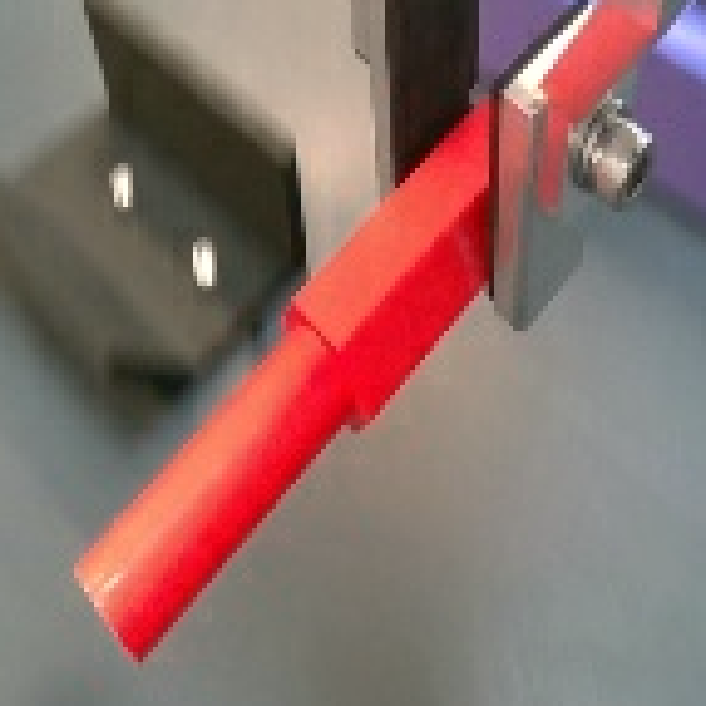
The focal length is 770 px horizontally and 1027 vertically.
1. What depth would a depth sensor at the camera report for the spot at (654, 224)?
about 31.6 centimetres
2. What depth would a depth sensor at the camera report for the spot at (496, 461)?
about 26.5 centimetres
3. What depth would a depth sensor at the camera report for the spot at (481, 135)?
about 14.8 centimetres
